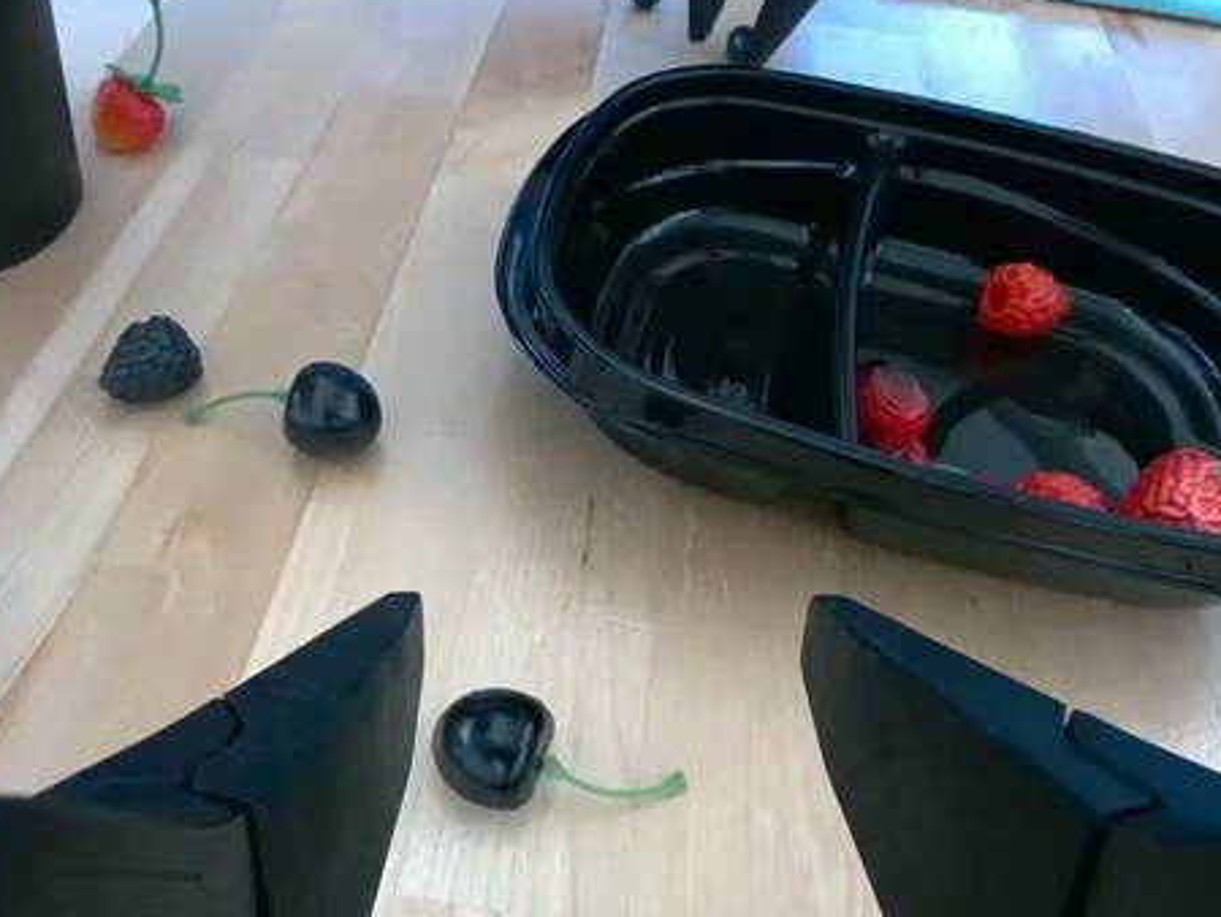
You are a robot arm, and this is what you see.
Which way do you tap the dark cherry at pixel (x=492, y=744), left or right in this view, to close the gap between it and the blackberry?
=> Left.
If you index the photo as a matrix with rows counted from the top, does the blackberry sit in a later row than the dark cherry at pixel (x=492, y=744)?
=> No.
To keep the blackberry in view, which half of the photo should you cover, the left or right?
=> Right.
